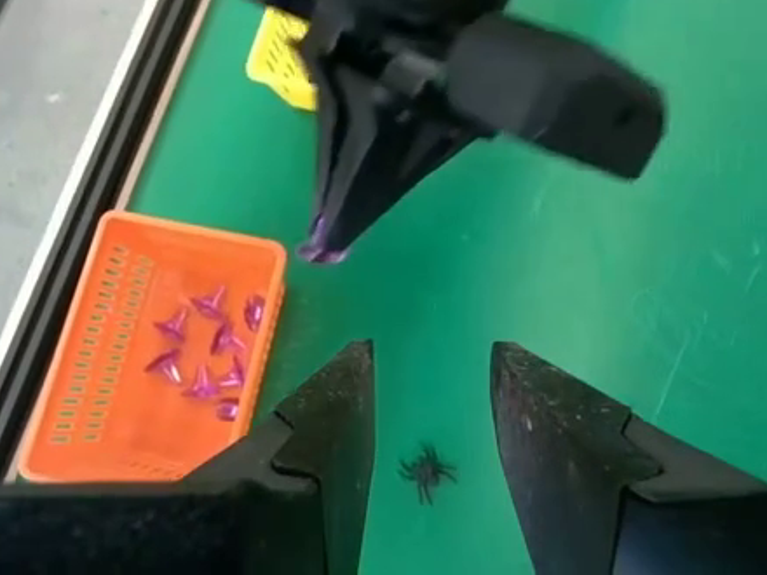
**The yellow basket at x=276, y=67 stays put; if you carried the black spider there, would you move it right or left across the image? Answer in JSON.**
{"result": "left"}

**To line up with the orange basket at x=131, y=420, should the gripper head left or head right? Answer in JSON.**
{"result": "left"}

**Should the gripper move up or down in the image if it needs to get closer to the orange basket at x=131, y=420? Answer in JSON.**
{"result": "down"}

